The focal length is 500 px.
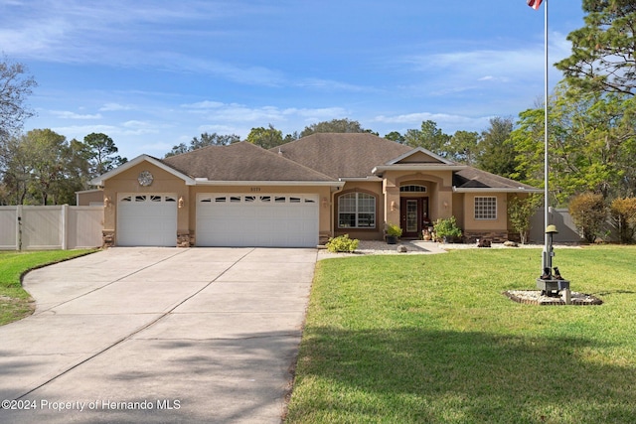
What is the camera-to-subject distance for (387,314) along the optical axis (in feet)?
26.1

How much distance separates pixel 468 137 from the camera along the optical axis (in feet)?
180

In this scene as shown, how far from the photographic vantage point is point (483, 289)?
1032cm

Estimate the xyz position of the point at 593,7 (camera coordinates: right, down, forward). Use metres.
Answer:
(10.29, -7.64, 18.72)

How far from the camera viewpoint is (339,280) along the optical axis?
11.7 metres

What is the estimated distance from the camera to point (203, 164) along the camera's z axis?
71.3 ft

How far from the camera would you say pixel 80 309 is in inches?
356

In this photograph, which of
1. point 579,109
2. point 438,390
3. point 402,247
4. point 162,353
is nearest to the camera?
point 438,390

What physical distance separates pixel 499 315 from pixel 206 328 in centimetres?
456

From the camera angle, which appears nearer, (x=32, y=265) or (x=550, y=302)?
(x=550, y=302)

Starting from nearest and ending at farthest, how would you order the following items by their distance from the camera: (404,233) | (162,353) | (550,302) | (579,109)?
(162,353), (550,302), (404,233), (579,109)

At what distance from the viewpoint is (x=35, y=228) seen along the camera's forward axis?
65.9 ft

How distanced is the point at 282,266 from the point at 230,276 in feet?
7.29

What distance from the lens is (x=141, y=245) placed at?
20.2 metres

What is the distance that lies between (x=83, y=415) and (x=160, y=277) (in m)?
8.57

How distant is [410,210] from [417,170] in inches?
100

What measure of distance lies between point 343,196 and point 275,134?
34.2 metres

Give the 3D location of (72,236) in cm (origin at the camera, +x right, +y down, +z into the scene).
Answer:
(-992, 100, 2023)

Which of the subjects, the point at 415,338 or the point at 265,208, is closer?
the point at 415,338

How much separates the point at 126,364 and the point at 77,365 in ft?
1.86

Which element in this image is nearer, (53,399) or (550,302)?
(53,399)

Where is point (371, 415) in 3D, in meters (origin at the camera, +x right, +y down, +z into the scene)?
(0.44, 1.69, 4.16)

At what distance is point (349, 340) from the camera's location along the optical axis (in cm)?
646
